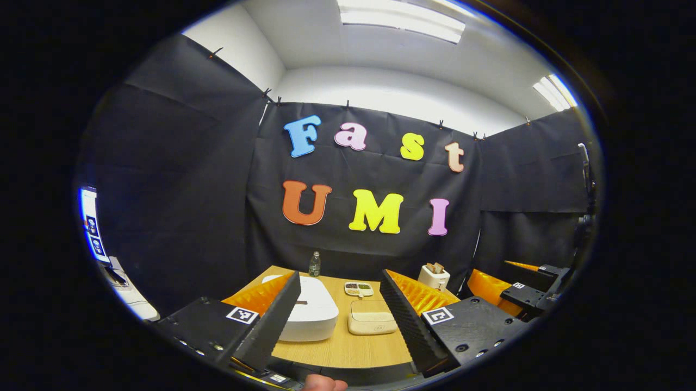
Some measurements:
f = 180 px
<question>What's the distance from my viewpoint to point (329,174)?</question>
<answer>It's roughly 106.7 cm from the lens.</answer>
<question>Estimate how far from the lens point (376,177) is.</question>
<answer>It's roughly 107.4 cm from the lens.</answer>
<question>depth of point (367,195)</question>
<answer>Point (367,195) sits about 107.1 cm away.</answer>
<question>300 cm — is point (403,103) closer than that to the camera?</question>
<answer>Yes</answer>
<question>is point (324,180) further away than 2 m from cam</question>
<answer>No</answer>
